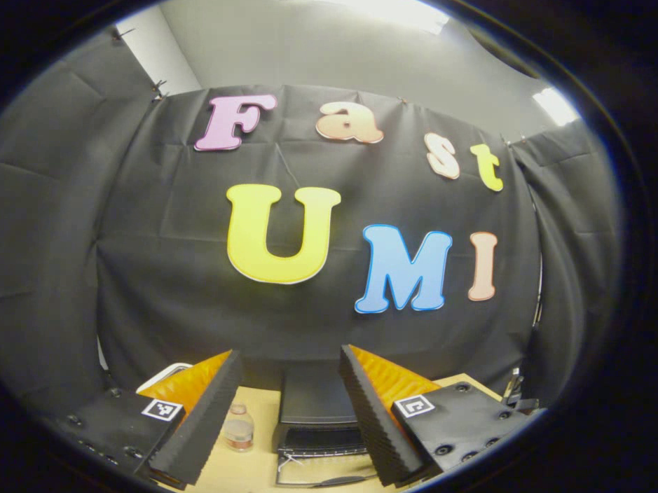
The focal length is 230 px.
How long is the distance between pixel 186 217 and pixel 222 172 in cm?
21.0

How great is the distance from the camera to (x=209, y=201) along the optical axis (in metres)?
0.62

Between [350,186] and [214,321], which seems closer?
[214,321]

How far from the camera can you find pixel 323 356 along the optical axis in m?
0.65

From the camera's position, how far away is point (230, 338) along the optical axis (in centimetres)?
59.2

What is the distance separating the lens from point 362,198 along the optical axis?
0.73 metres

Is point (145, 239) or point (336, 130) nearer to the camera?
point (145, 239)

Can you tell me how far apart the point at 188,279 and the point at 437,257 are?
2.779ft

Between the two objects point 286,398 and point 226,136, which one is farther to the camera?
point 226,136

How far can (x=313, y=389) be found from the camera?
17.01 inches

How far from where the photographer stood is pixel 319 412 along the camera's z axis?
0.34 m

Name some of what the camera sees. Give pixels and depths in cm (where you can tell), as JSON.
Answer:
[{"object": "oven", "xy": [312, 415], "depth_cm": 32.2}, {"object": "small bottle", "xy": [238, 429]}]

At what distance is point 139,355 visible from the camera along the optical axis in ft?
1.62

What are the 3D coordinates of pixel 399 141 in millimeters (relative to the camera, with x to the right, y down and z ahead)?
(292, -456, 760)

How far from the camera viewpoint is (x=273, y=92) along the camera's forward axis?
2.285 feet

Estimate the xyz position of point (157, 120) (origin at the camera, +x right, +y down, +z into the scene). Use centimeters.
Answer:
(-68.7, -63.2, 59.4)

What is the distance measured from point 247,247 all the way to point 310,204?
246 mm

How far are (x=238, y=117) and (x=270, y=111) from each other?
0.412ft
